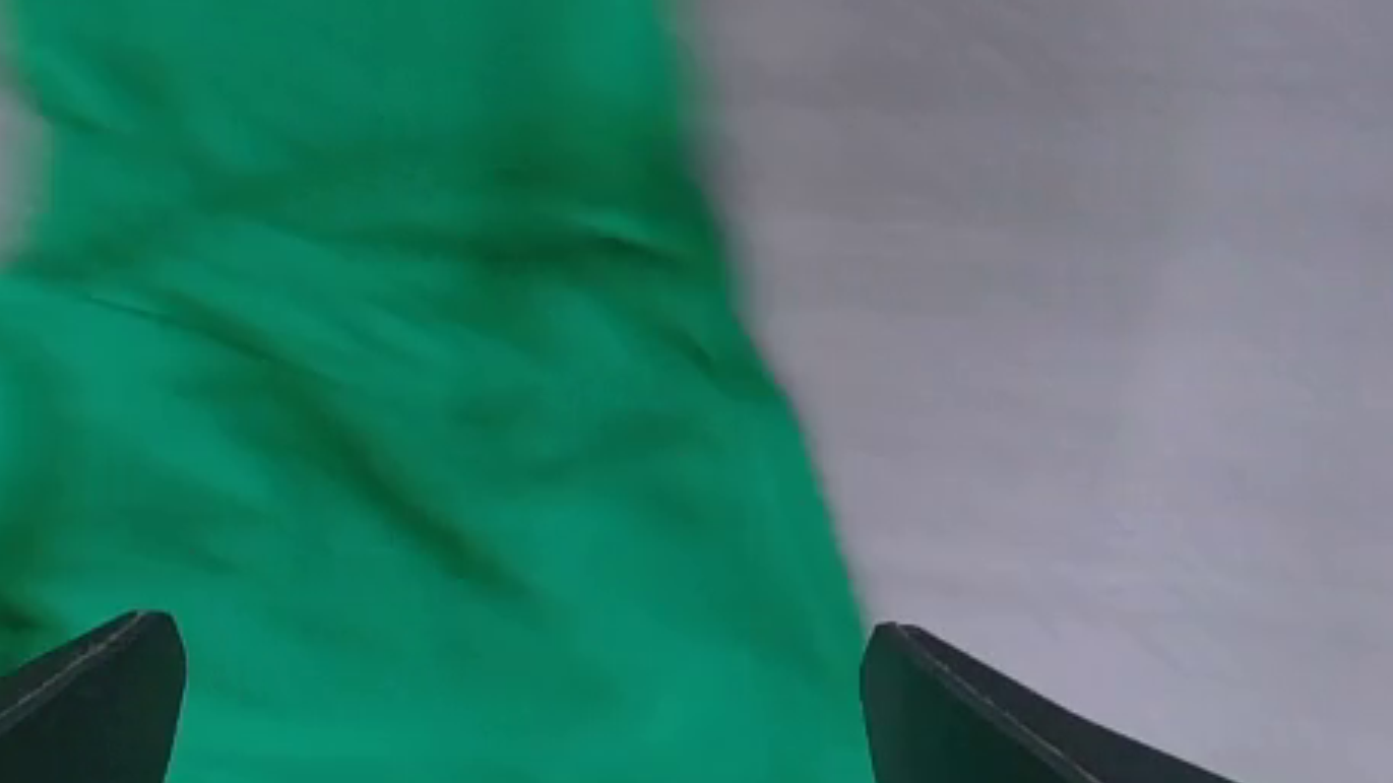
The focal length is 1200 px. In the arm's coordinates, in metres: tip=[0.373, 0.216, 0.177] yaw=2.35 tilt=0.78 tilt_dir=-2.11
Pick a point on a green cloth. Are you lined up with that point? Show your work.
Green cloth: at (358, 367)
Where the gripper would land if lowered vertically: (667, 504)
Error right in the picture ≈ -0.081 m
Error up in the picture ≈ 0.032 m
Picture right, in the arm's axes = (cos(yaw), sin(yaw)) = (cos(2.35), sin(2.35)) = (-0.703, 0.711)
Picture up, in the arm's axes = (-sin(yaw), cos(yaw)) = (-0.711, -0.703)
Move = error right * picture right + error up * picture up = -0.081 * (-0.703, 0.711) + 0.032 * (-0.711, -0.703) = (0.034, -0.080) m
New position = tip + move = (0.373, 0.216) + (0.034, -0.080) = (0.407, 0.136) m
Length of the move = sqrt(0.034^2 + (-0.080)^2) = 0.087 m
Lined up (within 0.02 m)? 0.087 >= 0.02, so no
